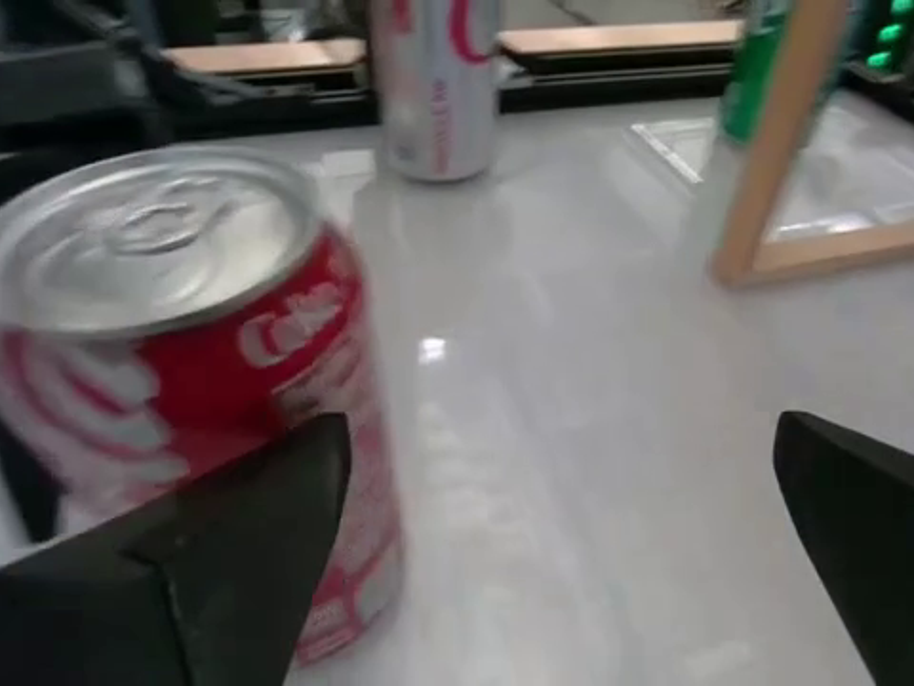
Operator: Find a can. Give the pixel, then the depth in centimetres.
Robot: (189,363), 9.4 cm
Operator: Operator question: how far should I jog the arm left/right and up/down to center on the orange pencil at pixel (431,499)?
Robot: I can't find the orange pencil in this picture.
